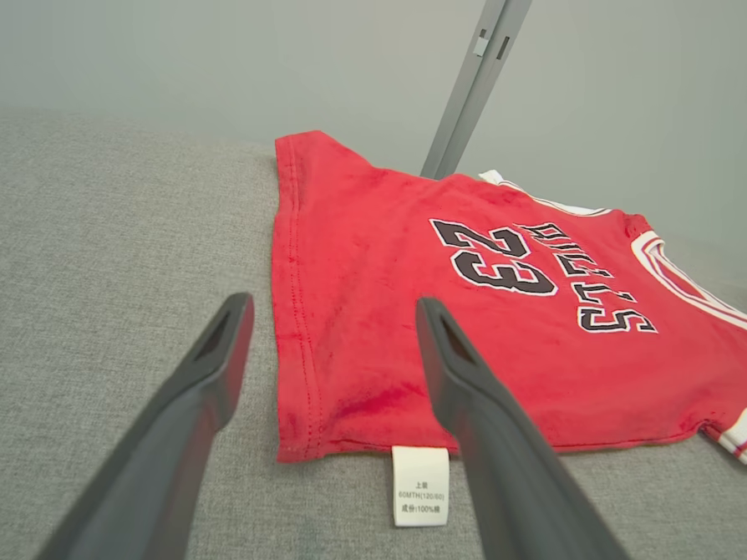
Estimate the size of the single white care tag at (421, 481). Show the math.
Physical size ≈ 3.1 cm
Endpoints: (421, 447), (421, 526)
Size in pixels = 526 - 447 = 79 px
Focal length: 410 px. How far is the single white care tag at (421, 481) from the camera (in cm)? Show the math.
Distance = focal length · physical size / size in pixels = 410 · 3.1 / 79 = 16.1 cm
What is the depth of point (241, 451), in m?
0.170
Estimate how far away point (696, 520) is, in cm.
19.0
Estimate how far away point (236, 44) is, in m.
0.605
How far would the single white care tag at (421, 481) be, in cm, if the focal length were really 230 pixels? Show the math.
Distance = focal length · physical size / size in pixels = 230 · 3.1 / 79 = 9.0 cm
